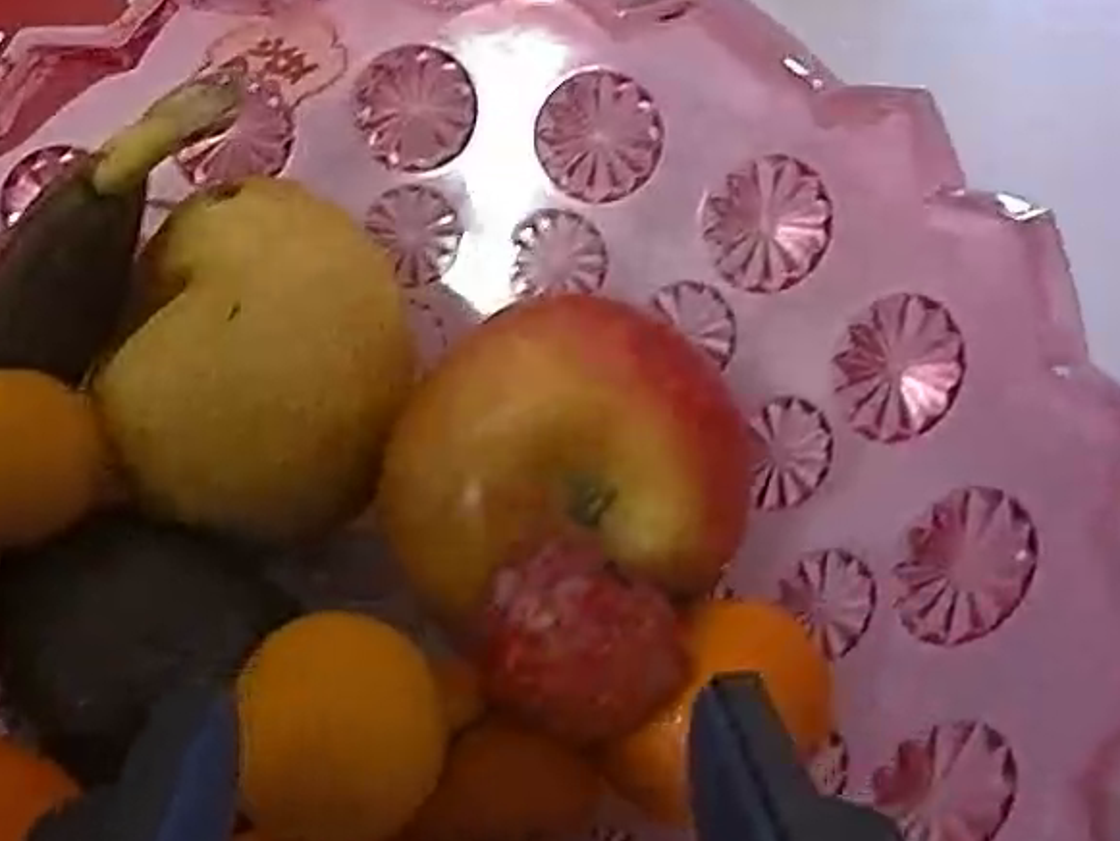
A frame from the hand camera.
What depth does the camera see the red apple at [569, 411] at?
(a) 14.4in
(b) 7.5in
(b)

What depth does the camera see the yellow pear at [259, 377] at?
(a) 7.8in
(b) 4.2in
(a)

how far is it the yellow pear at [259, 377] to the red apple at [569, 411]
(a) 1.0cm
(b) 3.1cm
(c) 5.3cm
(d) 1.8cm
(c)

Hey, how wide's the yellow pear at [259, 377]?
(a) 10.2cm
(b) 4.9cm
(b)

